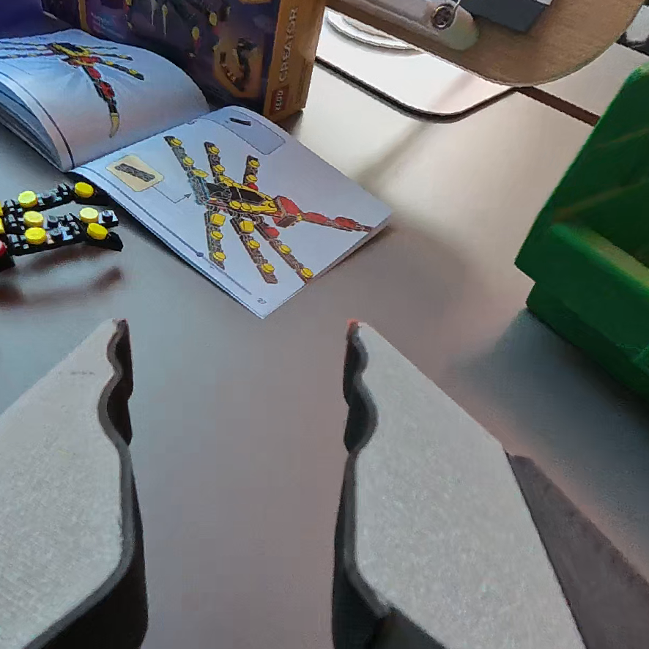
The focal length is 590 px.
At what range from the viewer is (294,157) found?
0.321 meters

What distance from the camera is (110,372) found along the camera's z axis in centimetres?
10.6

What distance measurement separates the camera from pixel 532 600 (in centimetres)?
7.2

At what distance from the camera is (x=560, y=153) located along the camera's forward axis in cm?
41.4

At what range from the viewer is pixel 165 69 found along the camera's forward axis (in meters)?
0.348

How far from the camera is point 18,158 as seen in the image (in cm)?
29.0

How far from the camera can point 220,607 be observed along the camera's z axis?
0.163 metres

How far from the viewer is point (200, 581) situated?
0.545 ft
